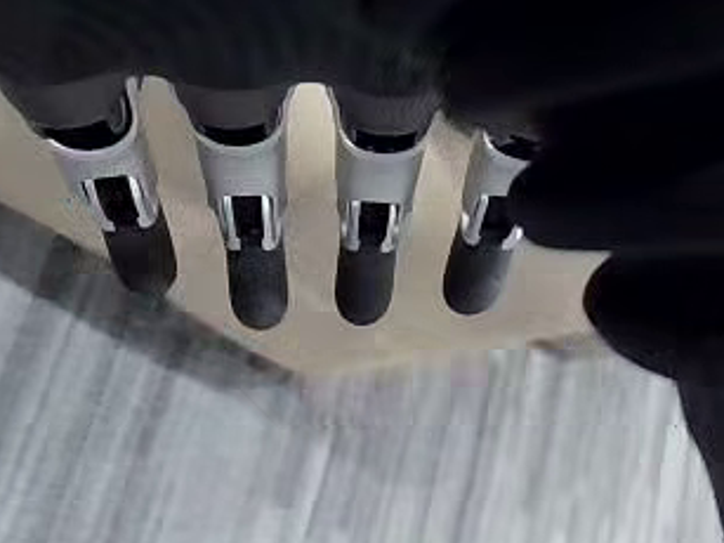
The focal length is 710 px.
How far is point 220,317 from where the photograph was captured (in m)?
0.658

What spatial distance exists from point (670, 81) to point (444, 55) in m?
0.026

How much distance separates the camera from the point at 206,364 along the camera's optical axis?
647 millimetres

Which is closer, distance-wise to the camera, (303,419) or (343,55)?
(343,55)

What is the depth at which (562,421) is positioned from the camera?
94.6cm

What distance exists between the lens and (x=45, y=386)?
1.795 ft

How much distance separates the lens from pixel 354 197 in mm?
179

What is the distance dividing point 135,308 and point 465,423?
1.388 feet

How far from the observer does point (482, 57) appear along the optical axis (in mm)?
84

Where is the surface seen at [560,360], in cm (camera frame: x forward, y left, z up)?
(96.7, -27.3, -12.2)

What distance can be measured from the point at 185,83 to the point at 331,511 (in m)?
0.656

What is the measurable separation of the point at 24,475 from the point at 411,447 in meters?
0.414

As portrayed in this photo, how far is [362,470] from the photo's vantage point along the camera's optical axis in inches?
29.31

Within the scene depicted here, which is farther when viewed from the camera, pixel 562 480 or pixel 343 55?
pixel 562 480

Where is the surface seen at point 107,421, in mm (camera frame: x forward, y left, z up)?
(572, 205, -121)

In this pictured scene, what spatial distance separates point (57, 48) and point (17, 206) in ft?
1.728

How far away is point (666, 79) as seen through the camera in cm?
7.5

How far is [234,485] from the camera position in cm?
63.8

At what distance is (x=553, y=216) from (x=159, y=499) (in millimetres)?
565

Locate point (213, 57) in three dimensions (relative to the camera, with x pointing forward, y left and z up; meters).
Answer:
(0.101, 0.019, 0.027)
